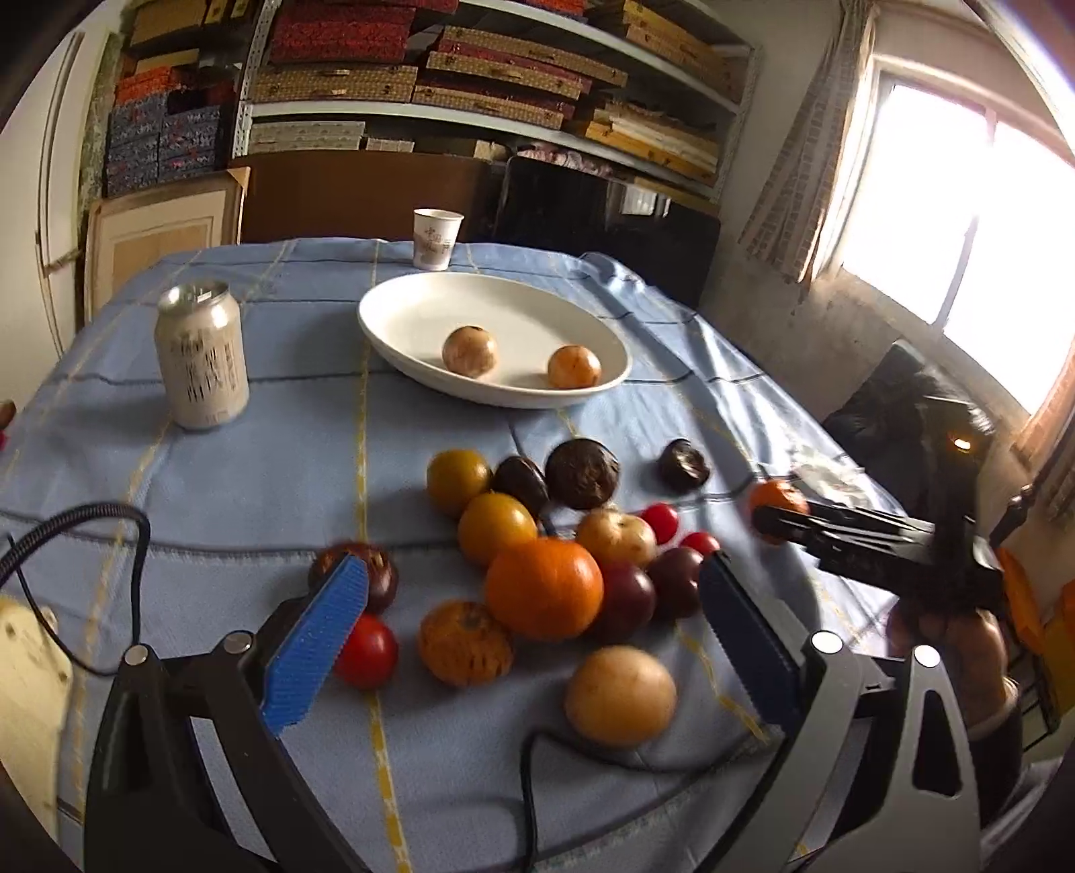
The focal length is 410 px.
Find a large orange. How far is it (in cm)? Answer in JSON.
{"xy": [543, 586], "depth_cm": 14.4}
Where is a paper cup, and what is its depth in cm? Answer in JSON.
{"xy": [435, 225], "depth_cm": 50.5}
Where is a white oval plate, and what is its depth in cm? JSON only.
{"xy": [408, 316], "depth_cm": 38.5}
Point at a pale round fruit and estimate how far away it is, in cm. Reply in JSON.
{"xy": [621, 692], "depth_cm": 13.4}
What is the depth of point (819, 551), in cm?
17.6
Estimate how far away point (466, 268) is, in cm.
58.8
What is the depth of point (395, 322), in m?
0.367
